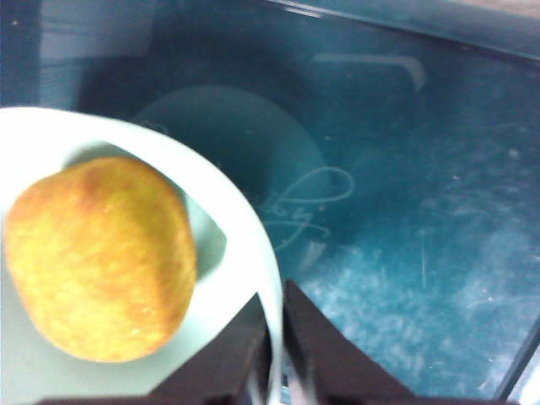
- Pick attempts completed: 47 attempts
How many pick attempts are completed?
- 47 attempts.
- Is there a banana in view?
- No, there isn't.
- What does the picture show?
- A lumpy yellow-orange object sits in a white round dish on a shiny dark blue surface, with dark gripper tips at the bottom edge.
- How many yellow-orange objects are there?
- Just one.
- Estimate the depth separation of the surface at [241, 175] relative to the yellowish fruit at pixel [99, 257]. [inches] Answer in JSON.
- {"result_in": 1.4}
